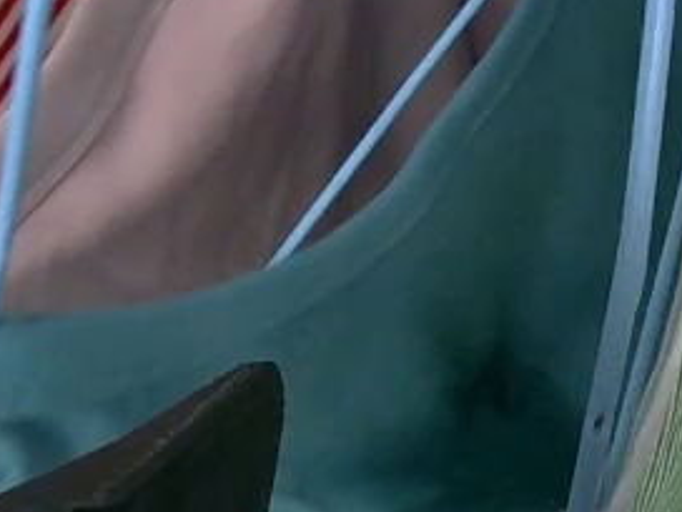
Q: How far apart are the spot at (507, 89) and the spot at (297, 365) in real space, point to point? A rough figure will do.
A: around 10 cm
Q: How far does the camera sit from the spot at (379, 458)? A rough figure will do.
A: around 36 cm
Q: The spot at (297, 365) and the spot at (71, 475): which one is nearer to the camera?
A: the spot at (71, 475)
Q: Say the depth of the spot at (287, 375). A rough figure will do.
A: around 28 cm
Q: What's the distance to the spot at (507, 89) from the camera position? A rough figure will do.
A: around 28 cm
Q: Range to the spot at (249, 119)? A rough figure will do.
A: around 31 cm
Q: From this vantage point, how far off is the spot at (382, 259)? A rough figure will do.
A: around 28 cm
